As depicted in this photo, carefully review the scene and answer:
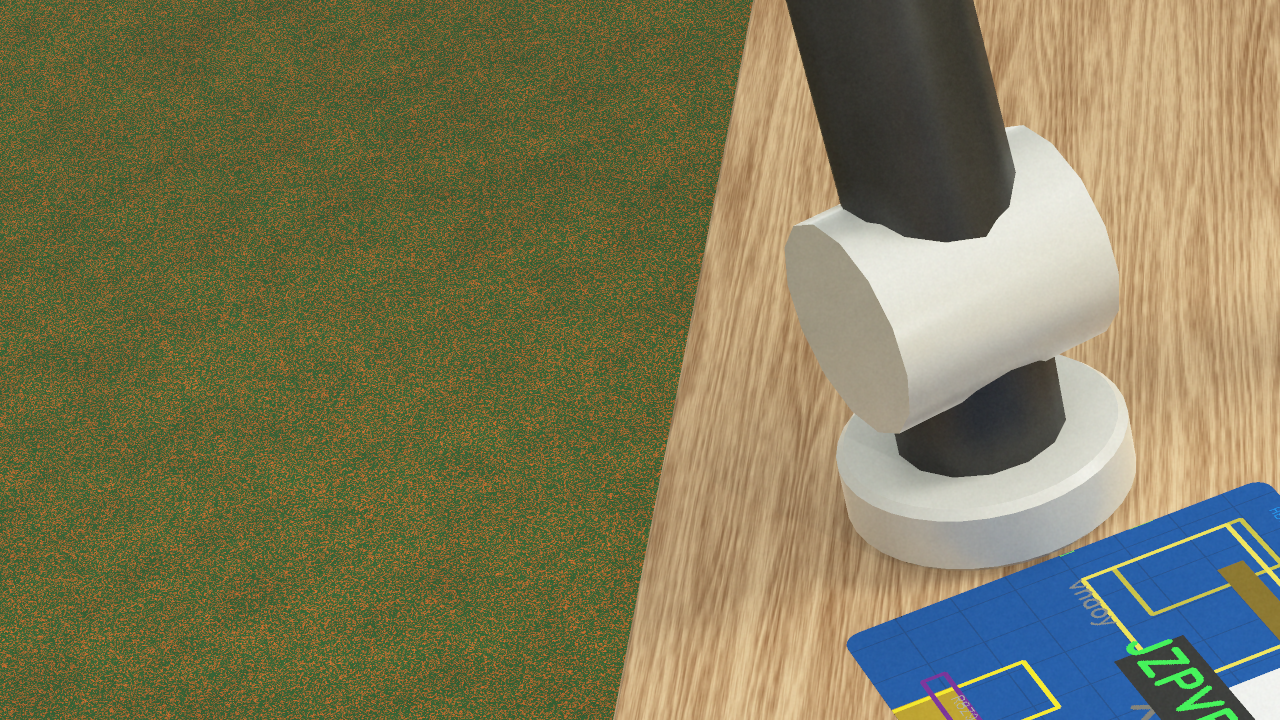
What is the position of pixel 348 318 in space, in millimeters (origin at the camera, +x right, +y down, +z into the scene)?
(-245, -35, 3422)

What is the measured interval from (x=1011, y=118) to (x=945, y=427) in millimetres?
390

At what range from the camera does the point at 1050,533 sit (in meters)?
1.849

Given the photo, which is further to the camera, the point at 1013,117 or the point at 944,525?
the point at 1013,117

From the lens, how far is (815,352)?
1.879m

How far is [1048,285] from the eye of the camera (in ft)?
5.948

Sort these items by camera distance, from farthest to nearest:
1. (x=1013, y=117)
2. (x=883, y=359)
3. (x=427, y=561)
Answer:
(x=427, y=561) → (x=1013, y=117) → (x=883, y=359)

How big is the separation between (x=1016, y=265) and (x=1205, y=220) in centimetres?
29.5

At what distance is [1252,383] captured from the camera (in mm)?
1941

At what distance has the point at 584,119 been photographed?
362.9 centimetres

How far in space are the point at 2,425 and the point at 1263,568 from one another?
1771 millimetres

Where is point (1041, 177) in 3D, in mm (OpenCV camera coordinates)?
(180, -82, 1821)

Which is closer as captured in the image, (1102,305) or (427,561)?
(1102,305)

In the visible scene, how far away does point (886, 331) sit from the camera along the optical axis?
1792mm

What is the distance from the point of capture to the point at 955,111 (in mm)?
1777

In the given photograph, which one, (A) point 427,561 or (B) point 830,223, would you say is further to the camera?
(A) point 427,561

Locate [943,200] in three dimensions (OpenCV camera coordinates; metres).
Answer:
(0.134, -0.070, 1.791)

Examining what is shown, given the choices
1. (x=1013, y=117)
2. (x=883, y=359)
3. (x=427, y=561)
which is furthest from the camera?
(x=427, y=561)

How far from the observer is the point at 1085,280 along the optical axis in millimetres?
1821

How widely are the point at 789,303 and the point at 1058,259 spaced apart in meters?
0.296

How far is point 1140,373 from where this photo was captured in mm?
1968

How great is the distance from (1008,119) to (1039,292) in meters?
0.400

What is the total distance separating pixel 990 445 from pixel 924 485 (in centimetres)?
3.7
